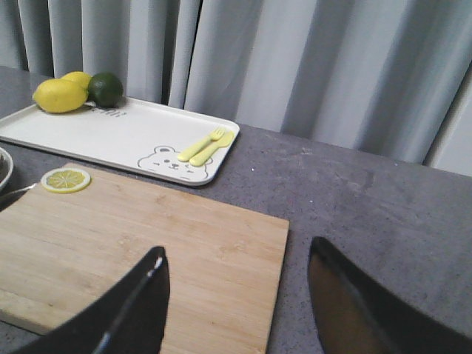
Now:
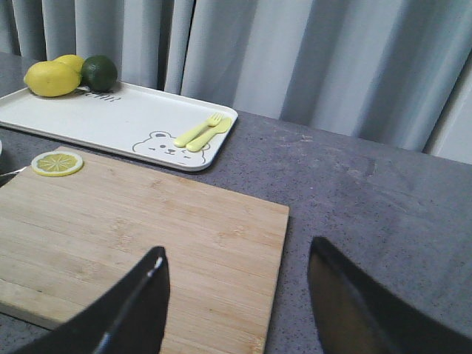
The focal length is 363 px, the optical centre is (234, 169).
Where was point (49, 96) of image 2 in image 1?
[57, 112]
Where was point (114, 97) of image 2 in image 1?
[119, 112]
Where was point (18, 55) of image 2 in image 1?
[26, 70]
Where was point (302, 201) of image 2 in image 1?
[302, 215]
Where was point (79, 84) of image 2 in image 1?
[86, 100]
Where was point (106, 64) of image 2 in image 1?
[112, 81]
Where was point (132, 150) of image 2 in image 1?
[137, 166]
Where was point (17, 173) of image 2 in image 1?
[27, 190]
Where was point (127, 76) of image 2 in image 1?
[132, 91]
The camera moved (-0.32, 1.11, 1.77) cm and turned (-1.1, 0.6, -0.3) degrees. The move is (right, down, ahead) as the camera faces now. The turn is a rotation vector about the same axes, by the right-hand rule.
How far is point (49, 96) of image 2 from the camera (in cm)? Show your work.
Same point in image 1: (57, 112)
Lens distortion: small
With the camera's turn undone = (57, 112) rotated by (1.1, -0.6, 0.3) degrees = (52, 104)
Shift in y = 104 - 96 = 8 px, too small to triangulate
Depth ≈ 65.8 cm
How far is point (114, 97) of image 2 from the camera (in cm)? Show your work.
Same point in image 1: (119, 112)
Lens distortion: small
With the camera's turn undone = (119, 112) rotated by (1.1, -0.6, 0.3) degrees = (115, 104)
Shift in y = 104 - 97 = 7 px, too small to triangulate
Depth ≈ 72.0 cm
